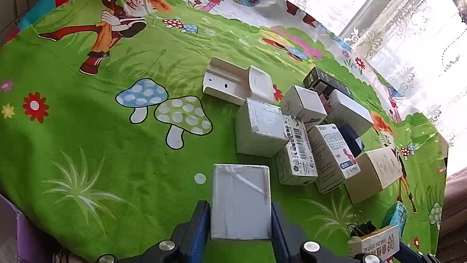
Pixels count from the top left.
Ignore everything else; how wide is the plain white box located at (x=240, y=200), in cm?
3.2 cm

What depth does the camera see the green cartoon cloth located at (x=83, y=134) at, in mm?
142 mm

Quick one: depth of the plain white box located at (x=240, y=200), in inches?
4.3 in

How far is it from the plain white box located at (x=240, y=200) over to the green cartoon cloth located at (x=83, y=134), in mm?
144 mm

